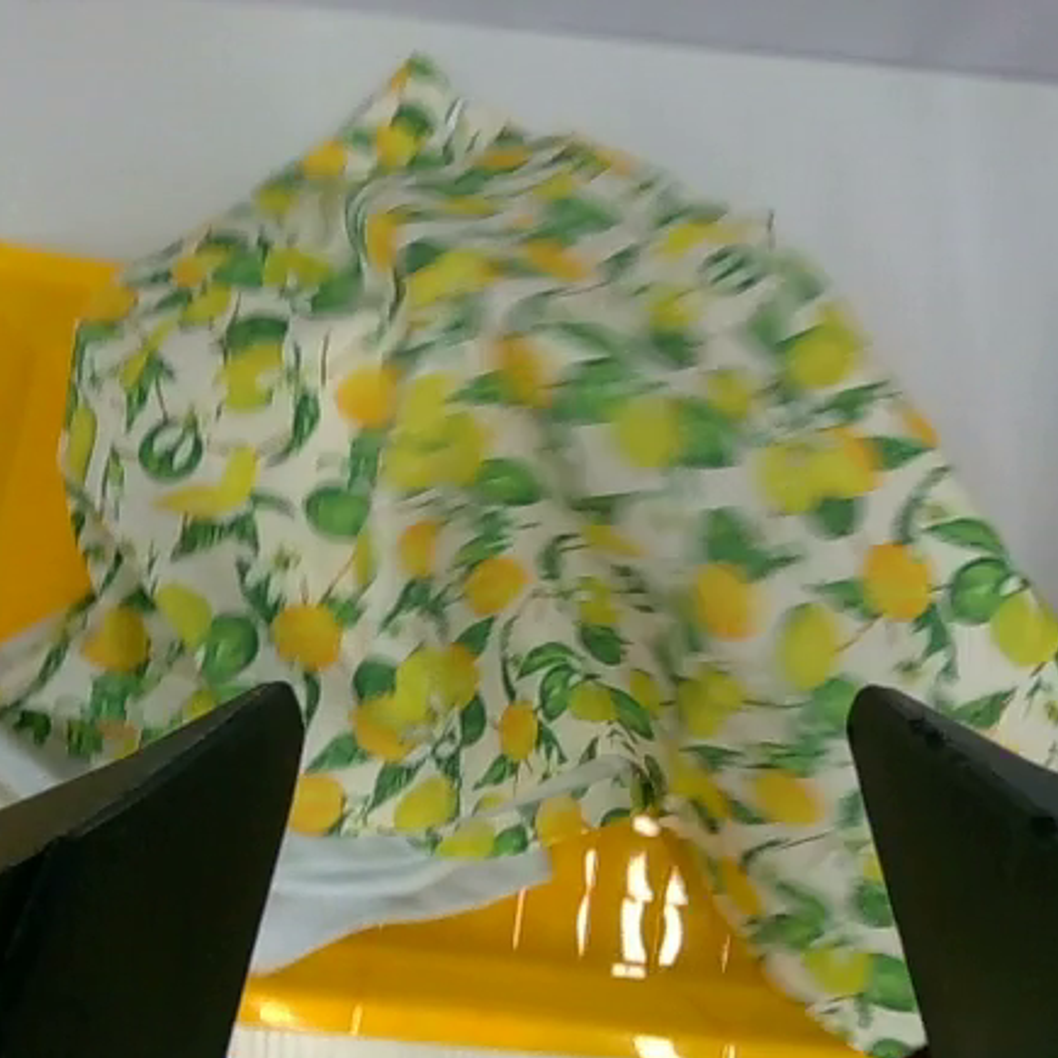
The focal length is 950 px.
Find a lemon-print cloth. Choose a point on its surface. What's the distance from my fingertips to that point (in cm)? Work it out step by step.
Where the fingertips would meet: pixel (582, 715), depth ≈ 14.9 cm
Lemon-print cloth: pixel (480, 439), depth ≈ 30.4 cm
Forward = object depth − fingertip depth = 30.4 − 14.9 = 15.5 cm
Right of the fingertips ≈ -3.5 cm
Down from the fingertips ≈ -6.8 cm
Straight-line distance = √(forward² + right² + down²) = √(15.5² + (-3.5)² + (-6.8)²) = 17.3 cm
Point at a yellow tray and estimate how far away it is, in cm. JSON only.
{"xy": [609, 961], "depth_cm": 36.3}
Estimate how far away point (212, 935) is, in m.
0.12
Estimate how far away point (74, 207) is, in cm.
38.9
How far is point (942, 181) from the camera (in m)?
0.45
